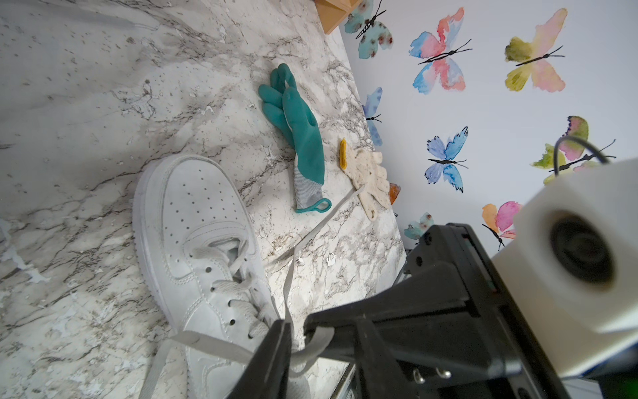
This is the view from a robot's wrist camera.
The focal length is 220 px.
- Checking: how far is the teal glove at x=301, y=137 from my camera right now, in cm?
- Approximately 31.7 cm
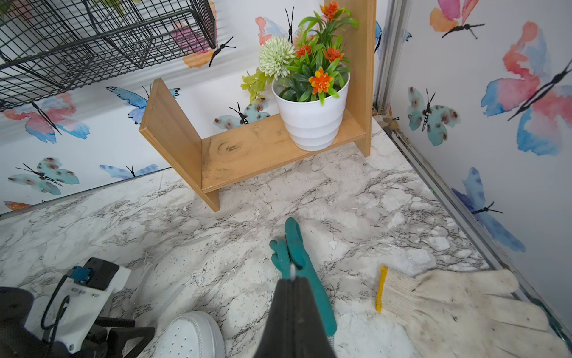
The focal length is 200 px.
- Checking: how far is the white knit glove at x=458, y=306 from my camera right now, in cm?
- Approximately 27.6 cm
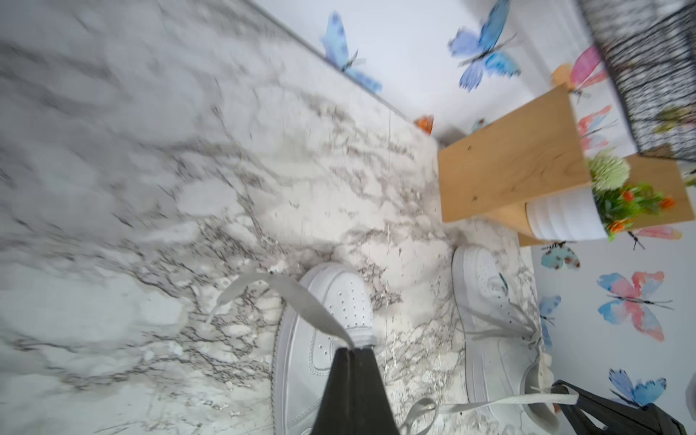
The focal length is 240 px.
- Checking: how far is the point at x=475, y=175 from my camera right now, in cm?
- Approximately 44.5 cm
